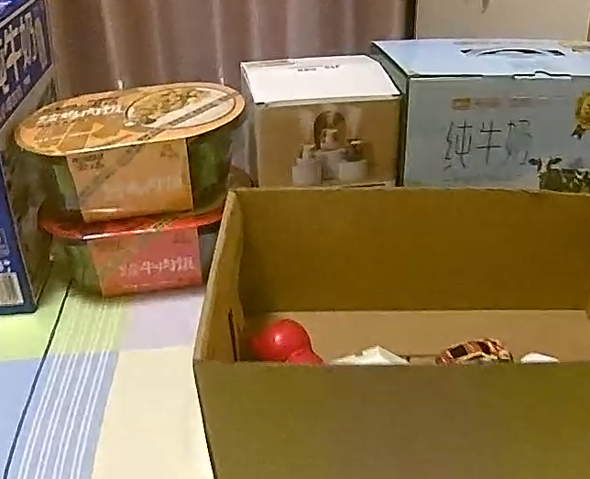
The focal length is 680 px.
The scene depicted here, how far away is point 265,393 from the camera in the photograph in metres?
0.40

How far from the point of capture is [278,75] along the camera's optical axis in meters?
0.65

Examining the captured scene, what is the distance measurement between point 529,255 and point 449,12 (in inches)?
33.48

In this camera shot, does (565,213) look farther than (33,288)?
No

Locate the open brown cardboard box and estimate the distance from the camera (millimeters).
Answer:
(444, 420), 405 millimeters

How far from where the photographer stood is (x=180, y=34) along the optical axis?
155.1 centimetres

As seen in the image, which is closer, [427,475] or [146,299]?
[427,475]

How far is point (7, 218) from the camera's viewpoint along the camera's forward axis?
0.59 m

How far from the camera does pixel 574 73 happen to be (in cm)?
62.0

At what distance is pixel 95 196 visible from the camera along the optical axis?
1.912 ft

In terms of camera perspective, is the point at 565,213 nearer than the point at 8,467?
No

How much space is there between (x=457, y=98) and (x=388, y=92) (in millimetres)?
64

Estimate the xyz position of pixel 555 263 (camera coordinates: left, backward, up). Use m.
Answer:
(-0.236, -0.591, -0.017)

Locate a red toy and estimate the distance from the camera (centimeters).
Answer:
(280, 342), 53.8 centimeters

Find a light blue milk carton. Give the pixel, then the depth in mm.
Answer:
(523,114), 631 mm

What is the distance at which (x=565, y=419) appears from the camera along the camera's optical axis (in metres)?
0.40

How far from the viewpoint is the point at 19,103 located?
2.031 feet

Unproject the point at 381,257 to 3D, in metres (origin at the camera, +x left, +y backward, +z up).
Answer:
(-0.075, -0.595, -0.015)

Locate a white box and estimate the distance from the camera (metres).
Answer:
(320, 123), 0.611 metres

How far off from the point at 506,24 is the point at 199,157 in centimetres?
66.8

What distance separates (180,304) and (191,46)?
1.05 m
